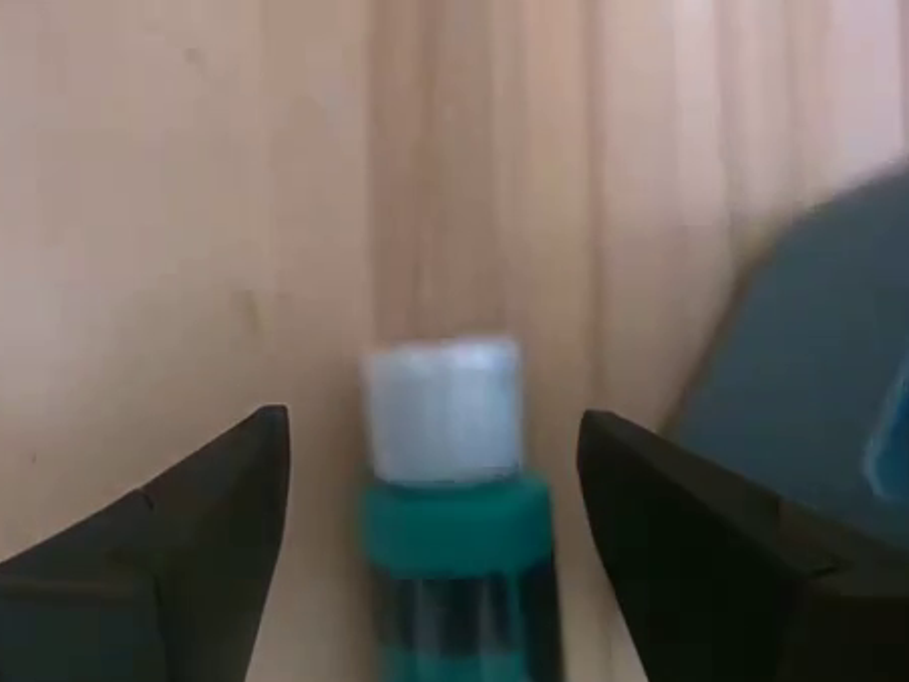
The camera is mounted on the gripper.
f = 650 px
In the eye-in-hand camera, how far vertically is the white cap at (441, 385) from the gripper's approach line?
1.6 cm up.
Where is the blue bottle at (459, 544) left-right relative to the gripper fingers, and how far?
0.1 cm to the right.
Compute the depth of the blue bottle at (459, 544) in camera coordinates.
10.0 cm.
